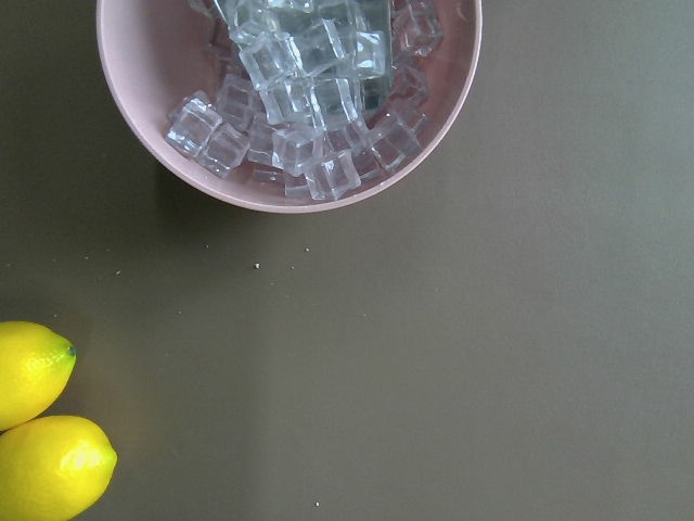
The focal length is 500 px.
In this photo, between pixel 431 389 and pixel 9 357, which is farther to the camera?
pixel 431 389

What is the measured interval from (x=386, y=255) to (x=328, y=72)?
0.139 meters

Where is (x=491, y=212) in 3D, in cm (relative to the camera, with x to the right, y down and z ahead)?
(10.3, -3.4, 36.2)

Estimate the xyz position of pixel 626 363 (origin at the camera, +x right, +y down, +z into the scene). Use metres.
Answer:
(0.203, 0.076, 0.365)

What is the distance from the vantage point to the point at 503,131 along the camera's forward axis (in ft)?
1.183

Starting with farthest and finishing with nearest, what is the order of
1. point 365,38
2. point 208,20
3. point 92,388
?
point 92,388 → point 208,20 → point 365,38

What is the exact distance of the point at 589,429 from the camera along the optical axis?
1.199ft

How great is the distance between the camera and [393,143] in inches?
11.28

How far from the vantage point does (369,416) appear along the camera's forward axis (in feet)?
1.191

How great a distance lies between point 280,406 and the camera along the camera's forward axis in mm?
362

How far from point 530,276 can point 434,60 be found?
165 mm

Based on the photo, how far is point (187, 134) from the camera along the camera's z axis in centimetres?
29.0

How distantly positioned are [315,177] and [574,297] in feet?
0.697

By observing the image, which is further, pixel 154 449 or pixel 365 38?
pixel 154 449

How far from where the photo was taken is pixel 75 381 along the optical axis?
1.176 feet

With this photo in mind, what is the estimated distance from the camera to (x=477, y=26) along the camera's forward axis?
26.1 centimetres

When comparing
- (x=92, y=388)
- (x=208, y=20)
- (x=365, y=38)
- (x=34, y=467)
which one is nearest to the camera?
(x=365, y=38)

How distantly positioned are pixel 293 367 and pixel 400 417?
86 millimetres

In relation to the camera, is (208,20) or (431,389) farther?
(431,389)

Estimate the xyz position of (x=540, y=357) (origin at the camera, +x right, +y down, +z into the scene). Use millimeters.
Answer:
(140, 72, 364)

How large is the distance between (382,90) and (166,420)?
10.63 inches

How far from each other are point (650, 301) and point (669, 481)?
13.4 centimetres

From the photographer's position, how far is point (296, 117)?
0.278 meters
